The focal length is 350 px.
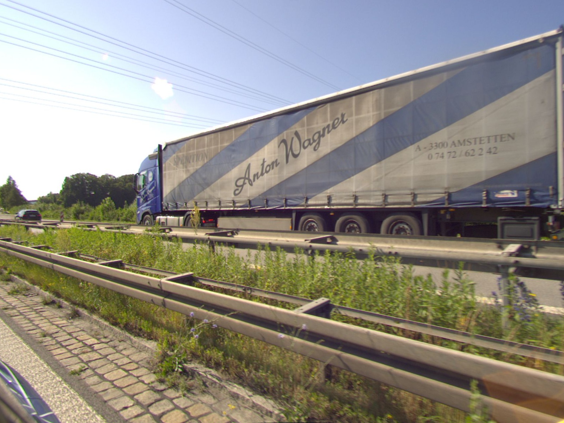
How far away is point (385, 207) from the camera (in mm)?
7973

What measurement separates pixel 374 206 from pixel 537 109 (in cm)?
358

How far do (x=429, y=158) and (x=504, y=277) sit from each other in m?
5.06

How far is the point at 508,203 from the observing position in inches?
246

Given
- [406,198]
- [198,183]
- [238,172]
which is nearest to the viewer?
[406,198]

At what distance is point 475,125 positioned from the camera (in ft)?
21.9

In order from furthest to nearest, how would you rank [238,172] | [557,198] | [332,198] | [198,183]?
[198,183] > [238,172] > [332,198] > [557,198]

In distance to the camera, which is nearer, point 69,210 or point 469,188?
point 469,188

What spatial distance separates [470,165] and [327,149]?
11.6ft

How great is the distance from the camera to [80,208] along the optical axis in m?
58.9

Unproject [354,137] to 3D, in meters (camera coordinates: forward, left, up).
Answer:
(8.53, -1.77, 1.76)

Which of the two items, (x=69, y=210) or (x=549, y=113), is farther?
(x=69, y=210)

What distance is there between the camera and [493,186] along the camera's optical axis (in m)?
6.45

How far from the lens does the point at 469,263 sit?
126 inches

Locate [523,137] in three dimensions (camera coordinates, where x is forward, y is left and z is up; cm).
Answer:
(614, -434, 130)

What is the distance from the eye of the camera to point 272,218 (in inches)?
444

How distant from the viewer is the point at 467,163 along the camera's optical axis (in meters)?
6.79

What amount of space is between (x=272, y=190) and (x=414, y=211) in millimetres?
4457

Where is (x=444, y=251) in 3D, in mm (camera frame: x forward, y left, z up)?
(3315, -1556, -371)

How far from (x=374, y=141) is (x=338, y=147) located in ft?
3.22

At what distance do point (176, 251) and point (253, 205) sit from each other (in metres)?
2.63

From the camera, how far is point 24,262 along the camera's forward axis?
349 inches

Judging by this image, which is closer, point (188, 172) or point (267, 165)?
point (267, 165)
